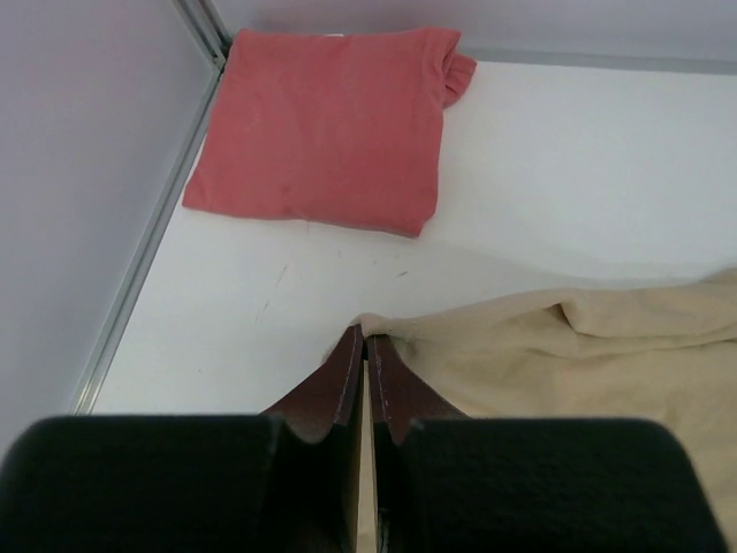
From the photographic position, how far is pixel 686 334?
334mm

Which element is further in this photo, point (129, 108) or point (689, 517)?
point (129, 108)

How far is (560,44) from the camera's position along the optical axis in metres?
0.47

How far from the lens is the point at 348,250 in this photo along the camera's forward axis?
0.43 meters

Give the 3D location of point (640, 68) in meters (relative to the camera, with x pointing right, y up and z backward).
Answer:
(0.273, 0.217, -0.451)

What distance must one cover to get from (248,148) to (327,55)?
12.7cm

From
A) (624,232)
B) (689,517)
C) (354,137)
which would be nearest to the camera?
(689,517)

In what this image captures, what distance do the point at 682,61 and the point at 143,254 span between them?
1.973 ft

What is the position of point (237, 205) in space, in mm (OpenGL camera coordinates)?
(-135, 79, -459)

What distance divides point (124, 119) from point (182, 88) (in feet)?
0.34

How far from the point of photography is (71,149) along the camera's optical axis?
0.42 m

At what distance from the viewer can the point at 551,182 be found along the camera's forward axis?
0.42 meters

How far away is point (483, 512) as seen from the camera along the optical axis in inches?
1.16

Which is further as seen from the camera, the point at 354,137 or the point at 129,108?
the point at 129,108

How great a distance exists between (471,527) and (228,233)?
46.4 centimetres

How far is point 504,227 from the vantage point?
410 mm

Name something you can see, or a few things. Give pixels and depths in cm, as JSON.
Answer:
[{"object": "salmon-red t-shirt", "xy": [328, 121], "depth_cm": 44.4}]

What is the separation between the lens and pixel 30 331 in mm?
414
